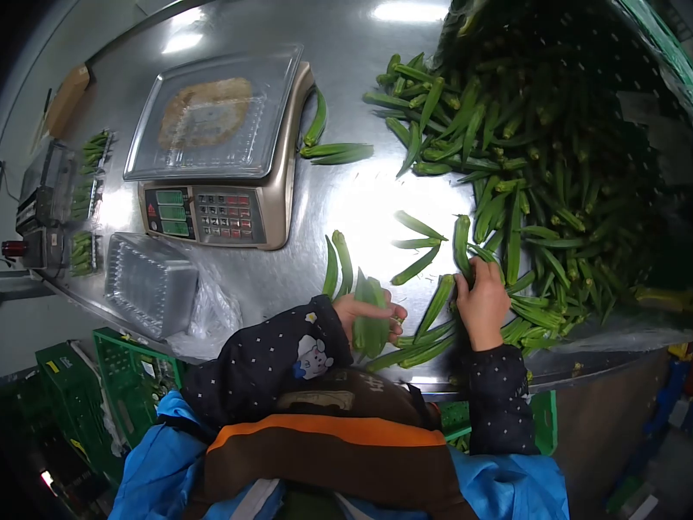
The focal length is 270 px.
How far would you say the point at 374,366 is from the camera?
42.0 cm

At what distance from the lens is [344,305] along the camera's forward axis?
32.3cm

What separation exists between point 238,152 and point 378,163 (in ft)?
0.768

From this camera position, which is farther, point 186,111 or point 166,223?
point 166,223

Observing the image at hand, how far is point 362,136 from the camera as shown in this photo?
1.465 ft

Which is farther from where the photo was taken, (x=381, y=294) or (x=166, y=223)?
(x=166, y=223)

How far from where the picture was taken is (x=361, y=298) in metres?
0.352

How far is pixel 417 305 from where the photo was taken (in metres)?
0.434

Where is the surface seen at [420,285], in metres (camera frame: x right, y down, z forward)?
(0.123, 0.042, 0.435)

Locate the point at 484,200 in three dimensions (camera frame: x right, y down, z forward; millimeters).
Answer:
(227, -100, 392)

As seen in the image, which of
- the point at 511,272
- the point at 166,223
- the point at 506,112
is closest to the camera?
the point at 506,112

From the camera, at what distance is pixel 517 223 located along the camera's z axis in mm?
374

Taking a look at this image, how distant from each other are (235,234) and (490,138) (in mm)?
439

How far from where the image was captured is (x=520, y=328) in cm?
40.4

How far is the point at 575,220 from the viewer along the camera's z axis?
29.7 centimetres

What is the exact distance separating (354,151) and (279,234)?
190mm

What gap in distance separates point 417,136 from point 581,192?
0.977 feet

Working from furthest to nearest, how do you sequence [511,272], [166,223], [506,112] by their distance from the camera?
[166,223]
[511,272]
[506,112]

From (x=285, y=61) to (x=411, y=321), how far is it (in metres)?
0.489

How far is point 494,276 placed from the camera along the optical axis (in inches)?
14.03

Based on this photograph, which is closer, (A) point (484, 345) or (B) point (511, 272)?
(A) point (484, 345)

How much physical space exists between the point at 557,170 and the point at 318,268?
0.435 meters

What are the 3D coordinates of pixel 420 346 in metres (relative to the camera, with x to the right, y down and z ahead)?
(0.120, 0.144, 0.414)
